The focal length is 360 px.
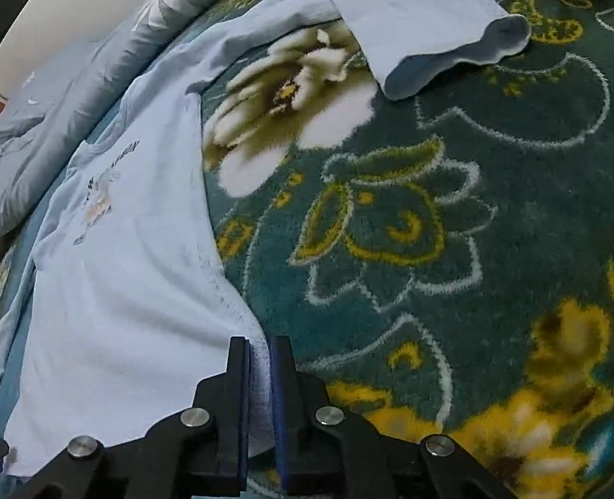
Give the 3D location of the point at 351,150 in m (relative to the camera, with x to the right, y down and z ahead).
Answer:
(0.020, -0.043, 0.153)

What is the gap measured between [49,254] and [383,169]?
0.428 meters

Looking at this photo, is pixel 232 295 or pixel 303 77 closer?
pixel 232 295

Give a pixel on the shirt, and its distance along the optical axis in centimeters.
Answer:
[139,273], 20.5 centimeters

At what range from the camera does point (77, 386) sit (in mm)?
198

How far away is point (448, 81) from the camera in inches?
5.37

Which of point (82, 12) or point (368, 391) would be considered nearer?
point (368, 391)

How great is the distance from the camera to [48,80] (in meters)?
0.948

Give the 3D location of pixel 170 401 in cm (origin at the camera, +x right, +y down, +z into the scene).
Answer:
(-6.1, 7.1, 14.7)

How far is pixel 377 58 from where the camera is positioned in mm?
154

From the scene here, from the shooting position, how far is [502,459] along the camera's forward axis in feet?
0.254

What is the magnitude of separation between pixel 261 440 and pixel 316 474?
0.063 m

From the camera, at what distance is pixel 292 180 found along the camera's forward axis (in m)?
0.168

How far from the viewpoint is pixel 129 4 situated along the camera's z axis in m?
1.280

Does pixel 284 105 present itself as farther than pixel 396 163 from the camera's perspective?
Yes

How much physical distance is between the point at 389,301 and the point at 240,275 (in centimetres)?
7.3

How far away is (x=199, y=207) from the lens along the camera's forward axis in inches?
8.01

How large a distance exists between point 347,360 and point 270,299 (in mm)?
44
